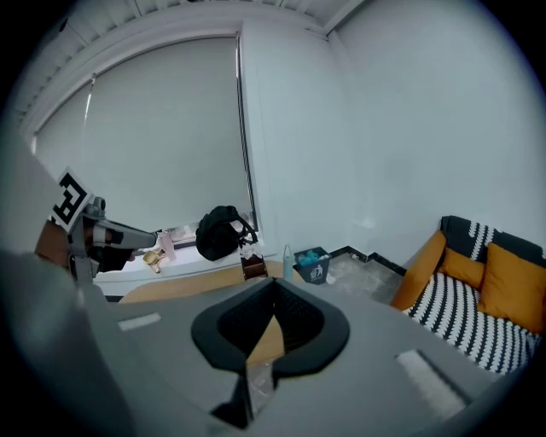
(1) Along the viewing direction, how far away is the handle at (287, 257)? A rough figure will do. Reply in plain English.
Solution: Approximately 255 millimetres.
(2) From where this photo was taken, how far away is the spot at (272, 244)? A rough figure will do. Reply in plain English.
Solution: 1022 millimetres or so.
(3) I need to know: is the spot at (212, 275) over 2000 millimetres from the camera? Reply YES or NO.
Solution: NO
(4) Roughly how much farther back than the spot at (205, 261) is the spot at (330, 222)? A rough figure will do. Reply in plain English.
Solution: Around 272 millimetres deeper.
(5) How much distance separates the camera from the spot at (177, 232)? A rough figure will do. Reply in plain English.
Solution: Depth: 1128 millimetres.
